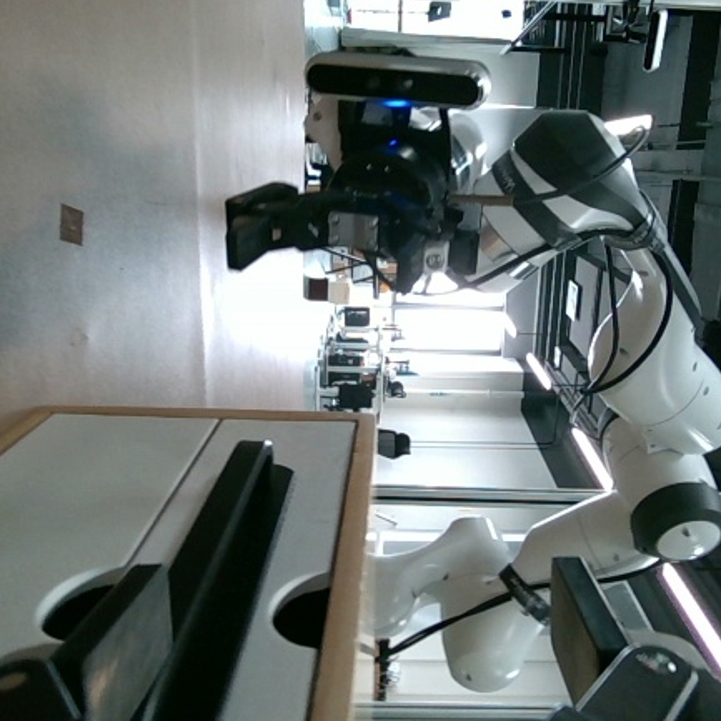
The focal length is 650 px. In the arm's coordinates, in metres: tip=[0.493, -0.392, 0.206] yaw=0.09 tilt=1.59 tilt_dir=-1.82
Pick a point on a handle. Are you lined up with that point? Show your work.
Handle: at (225, 563)
Going straight down, the gripper lands: left of the picture
Offset right in the picture ≈ -0.047 m, after correcting for the viewing angle (in raw pixels, the point is right of the landing spot)
Offset up in the picture ≈ -0.048 m
Picture right, in the arm's axes = (cos(yaw), sin(yaw)) = (cos(0.09), sin(0.09)) = (0.996, 0.090)
Picture up, in the arm's axes = (-sin(yaw), cos(yaw)) = (-0.090, 0.996)
Move = offset right * picture right + offset up * picture up = -0.047 * (0.996, 0.090) + (-0.048) * (-0.090, 0.996) = (-0.042, -0.052) m
New position = tip + move = (0.493, -0.392) + (-0.042, -0.052) = (0.451, -0.444) m
Distance to move = sqrt((-0.042)^2 + (-0.052)^2) = 0.067 m
Lined up (within 0.02 m)? 0.067 >= 0.02, so no
